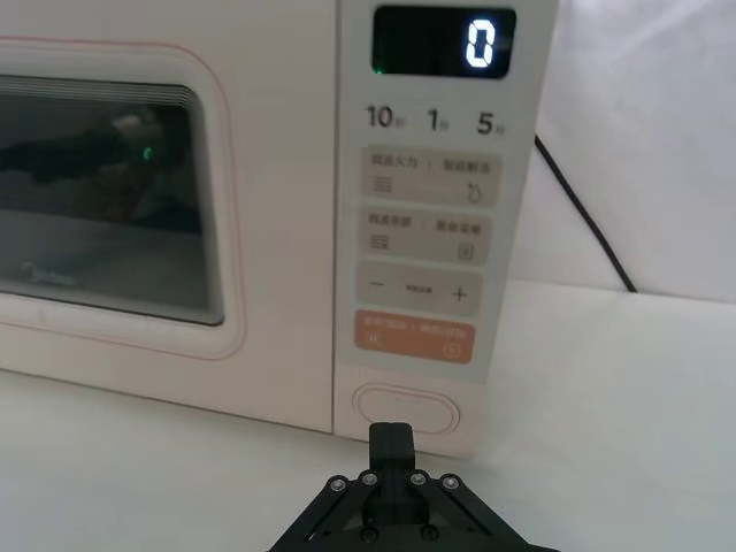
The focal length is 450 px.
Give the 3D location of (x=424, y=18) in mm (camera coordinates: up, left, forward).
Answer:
(96, -21, 167)

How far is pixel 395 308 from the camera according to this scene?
0.220 meters

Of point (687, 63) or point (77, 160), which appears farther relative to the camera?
point (687, 63)

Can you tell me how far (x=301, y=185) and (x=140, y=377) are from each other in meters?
0.176

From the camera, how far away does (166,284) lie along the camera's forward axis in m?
0.252

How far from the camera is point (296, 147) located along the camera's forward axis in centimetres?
19.8

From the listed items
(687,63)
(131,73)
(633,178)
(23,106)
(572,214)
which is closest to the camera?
(131,73)

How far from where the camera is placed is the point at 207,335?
0.838ft

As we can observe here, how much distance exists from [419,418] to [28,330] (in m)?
0.255

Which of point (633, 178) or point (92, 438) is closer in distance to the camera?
point (92, 438)

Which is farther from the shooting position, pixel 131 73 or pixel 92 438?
pixel 92 438

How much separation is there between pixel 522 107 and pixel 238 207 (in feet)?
0.435

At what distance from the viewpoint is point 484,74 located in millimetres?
171

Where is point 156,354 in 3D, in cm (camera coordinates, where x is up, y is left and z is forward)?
(-4.6, 12.7, 27.2)

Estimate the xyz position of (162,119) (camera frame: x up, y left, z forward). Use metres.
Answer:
(0.074, 0.095, 0.209)

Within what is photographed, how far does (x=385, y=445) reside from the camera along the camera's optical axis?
155 mm

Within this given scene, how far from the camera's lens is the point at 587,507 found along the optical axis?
24.5 centimetres

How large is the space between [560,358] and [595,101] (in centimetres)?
24.3

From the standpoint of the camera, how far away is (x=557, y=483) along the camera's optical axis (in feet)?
0.847

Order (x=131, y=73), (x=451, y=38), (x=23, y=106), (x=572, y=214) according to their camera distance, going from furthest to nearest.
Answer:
(x=572, y=214) → (x=23, y=106) → (x=131, y=73) → (x=451, y=38)

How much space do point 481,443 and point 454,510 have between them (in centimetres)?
16.1

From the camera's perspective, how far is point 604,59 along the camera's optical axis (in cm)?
40.5

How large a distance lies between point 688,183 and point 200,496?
1.608 ft
